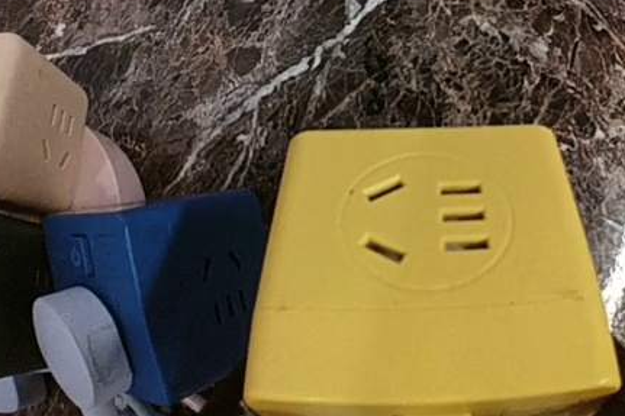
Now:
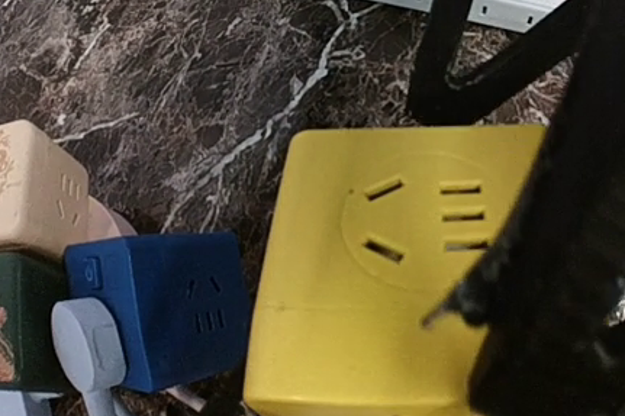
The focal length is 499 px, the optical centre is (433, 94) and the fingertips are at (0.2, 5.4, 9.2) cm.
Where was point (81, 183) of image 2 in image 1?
[78, 114]
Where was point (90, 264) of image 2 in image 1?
[77, 245]
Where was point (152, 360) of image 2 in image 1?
[164, 363]
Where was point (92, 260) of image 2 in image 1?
[79, 239]
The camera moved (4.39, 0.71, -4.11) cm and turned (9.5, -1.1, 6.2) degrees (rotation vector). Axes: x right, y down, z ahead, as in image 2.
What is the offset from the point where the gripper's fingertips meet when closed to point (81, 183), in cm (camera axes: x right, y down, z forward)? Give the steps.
In image 1: (78, 114)
Lens distortion: too large to triangulate
Depth ≈ 20.6 cm
Right of the camera ≈ -17.8 cm
Down from the camera ≈ 4.5 cm
Offset = (right, down, depth) − fingertips = (-17.8, 4.5, 20.6) − (0.2, 5.4, 9.2) = (-18.0, -0.9, 11.4) cm
Between the fingers? no
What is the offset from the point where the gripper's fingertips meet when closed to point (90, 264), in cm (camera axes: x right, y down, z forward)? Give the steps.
In image 1: (77, 245)
Lens distortion: too large to triangulate
Depth ≈ 15.4 cm
Right of the camera ≈ -13.3 cm
Down from the camera ≈ 6.6 cm
Offset = (right, down, depth) − fingertips = (-13.3, 6.6, 15.4) − (0.2, 5.4, 9.2) = (-13.5, 1.2, 6.2) cm
Between the fingers? no
